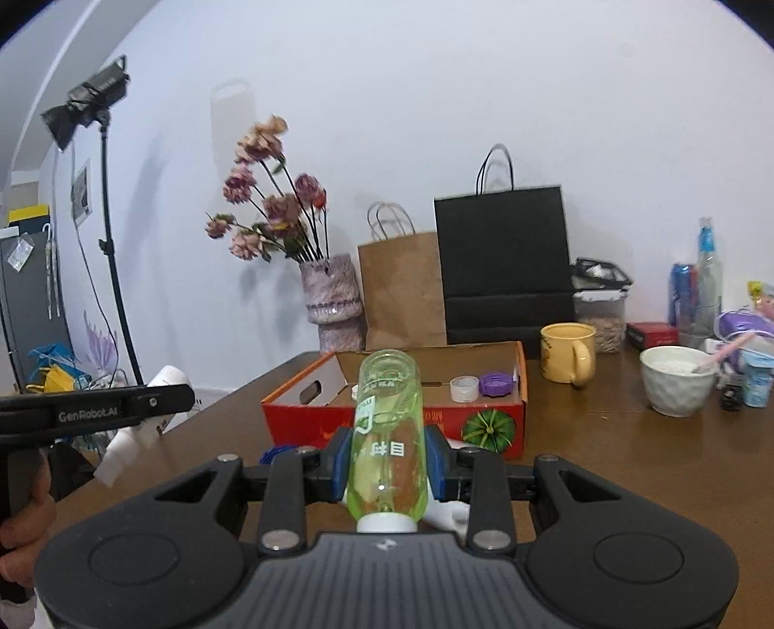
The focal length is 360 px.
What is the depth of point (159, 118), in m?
0.997
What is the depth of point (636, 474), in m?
0.287
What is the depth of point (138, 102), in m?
1.019
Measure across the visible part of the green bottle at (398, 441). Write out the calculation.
Physical span ≈ 2.6 cm
Opposite edges: (352, 441), (424, 441)
Span in the image = 424 - 352 = 72 px
